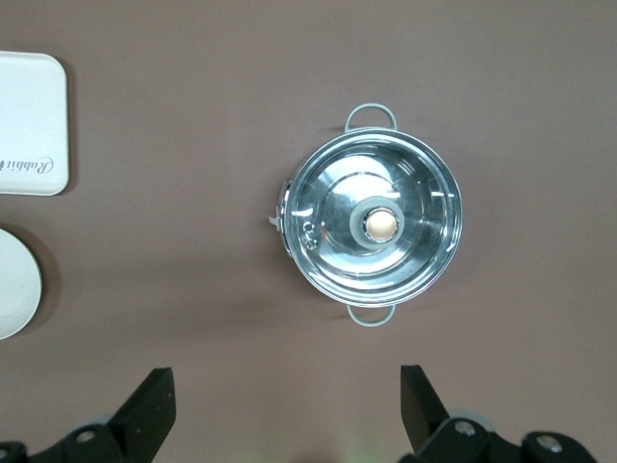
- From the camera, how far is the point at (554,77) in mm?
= 624
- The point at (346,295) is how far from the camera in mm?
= 535
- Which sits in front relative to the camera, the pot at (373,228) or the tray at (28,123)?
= pot
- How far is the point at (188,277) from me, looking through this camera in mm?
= 656
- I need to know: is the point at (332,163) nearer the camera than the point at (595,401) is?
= yes
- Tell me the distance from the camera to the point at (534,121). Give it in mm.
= 633
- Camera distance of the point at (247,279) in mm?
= 658
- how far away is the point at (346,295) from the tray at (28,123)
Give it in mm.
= 573
